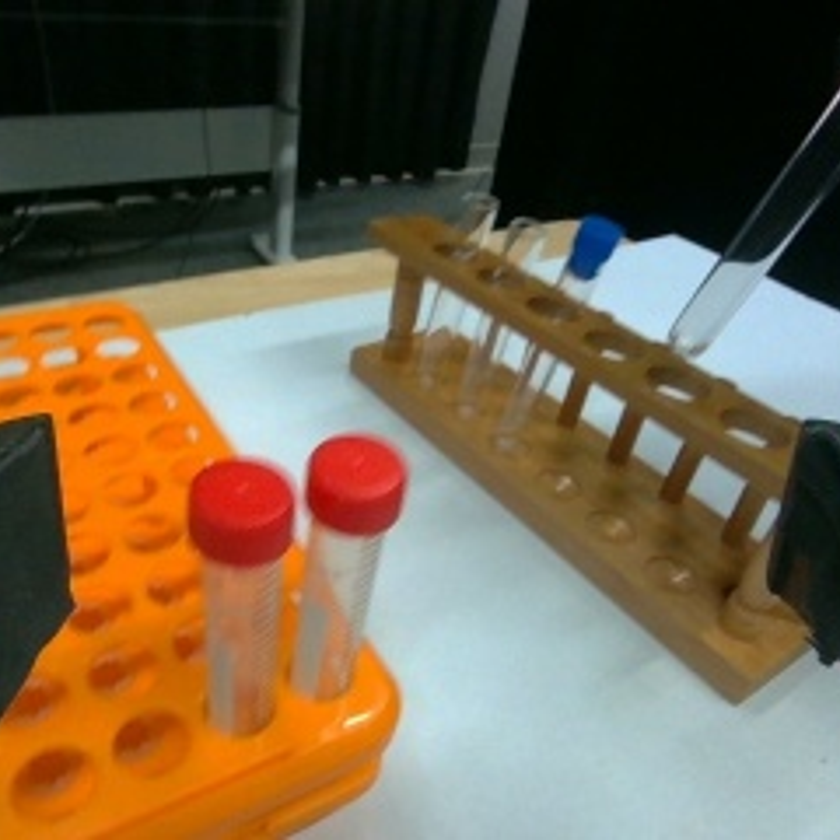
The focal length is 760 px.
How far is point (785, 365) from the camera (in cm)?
46.8
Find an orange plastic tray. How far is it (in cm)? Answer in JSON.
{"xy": [106, 761], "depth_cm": 17.2}
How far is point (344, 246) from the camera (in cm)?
215.5
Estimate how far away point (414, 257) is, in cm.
34.3
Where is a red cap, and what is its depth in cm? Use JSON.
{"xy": [358, 474], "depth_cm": 15.4}
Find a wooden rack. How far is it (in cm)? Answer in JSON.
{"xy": [673, 554], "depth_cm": 29.7}
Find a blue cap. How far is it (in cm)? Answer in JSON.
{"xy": [600, 236], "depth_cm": 28.0}
